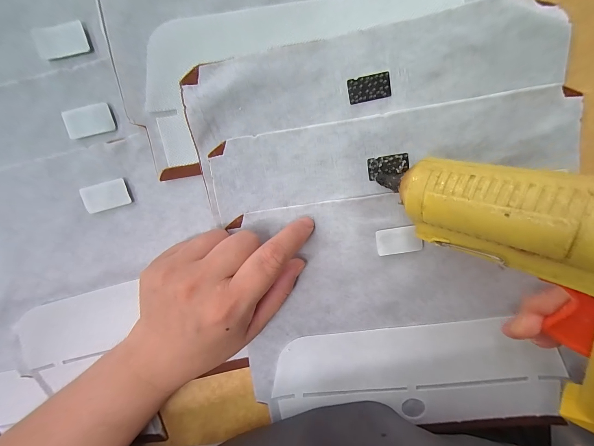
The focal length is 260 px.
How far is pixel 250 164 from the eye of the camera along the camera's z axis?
0.619 ft

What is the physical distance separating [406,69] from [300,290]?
0.572ft

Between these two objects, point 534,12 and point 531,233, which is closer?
point 531,233

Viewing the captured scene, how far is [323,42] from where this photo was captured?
0.576 feet

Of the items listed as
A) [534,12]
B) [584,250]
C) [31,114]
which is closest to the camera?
[584,250]

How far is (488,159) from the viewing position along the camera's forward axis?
0.184 m

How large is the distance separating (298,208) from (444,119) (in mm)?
120

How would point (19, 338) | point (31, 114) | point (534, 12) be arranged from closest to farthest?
1. point (534, 12)
2. point (31, 114)
3. point (19, 338)

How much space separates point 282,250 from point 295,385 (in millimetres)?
129

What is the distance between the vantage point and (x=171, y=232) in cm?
19.9

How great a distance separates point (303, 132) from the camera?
185mm

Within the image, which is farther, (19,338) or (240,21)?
(19,338)

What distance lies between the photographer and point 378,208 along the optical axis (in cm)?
19.1

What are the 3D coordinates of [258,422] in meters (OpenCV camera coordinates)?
(-0.033, 0.174, 0.227)

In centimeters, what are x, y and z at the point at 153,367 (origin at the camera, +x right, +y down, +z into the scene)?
(-9.3, 9.4, 17.0)

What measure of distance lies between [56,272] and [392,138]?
0.909 feet

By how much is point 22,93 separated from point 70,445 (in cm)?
23.9

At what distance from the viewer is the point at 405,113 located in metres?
0.181

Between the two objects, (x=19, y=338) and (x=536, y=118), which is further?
(x=19, y=338)

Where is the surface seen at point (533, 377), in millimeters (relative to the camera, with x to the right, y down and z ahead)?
(183, 120, 201)

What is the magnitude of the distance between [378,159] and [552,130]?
11.5 cm

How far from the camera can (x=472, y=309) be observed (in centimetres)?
19.5

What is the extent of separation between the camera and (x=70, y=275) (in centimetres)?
20.4
